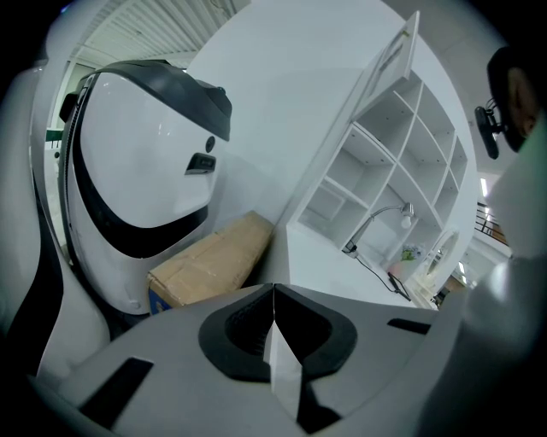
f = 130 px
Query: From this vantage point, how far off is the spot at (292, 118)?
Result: 61.1 centimetres
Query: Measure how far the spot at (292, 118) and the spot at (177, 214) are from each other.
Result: 73.8 centimetres
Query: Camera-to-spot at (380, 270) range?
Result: 67.9 centimetres
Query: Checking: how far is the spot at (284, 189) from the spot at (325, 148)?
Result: 31.3 centimetres
